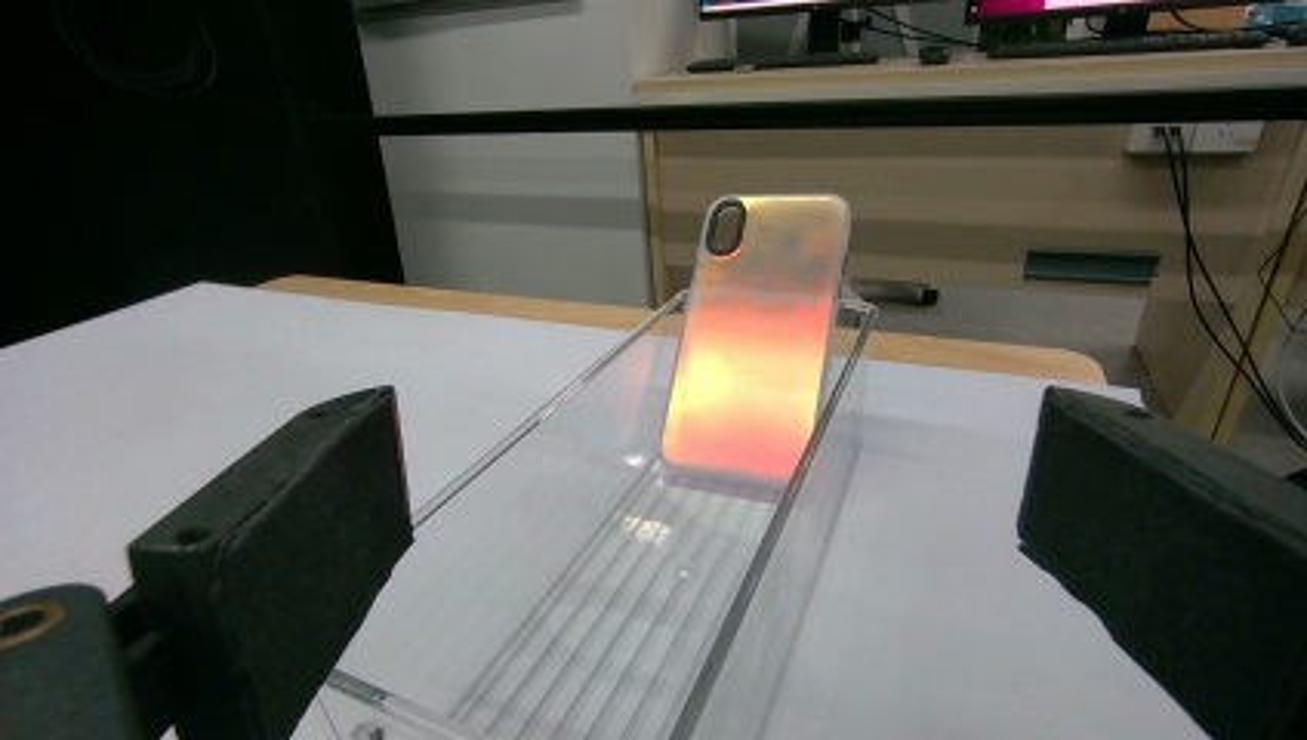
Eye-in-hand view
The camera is 7.3 inches above the table.
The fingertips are 5.1 inches off the table.
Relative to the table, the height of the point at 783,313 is 2.7 inches.
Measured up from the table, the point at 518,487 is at 2.1 inches.
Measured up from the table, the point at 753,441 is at 0.7 inches.
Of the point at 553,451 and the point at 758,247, the point at 758,247 is higher.
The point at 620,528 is 0.0 inches above the table.
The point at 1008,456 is 0.0 inches above the table.
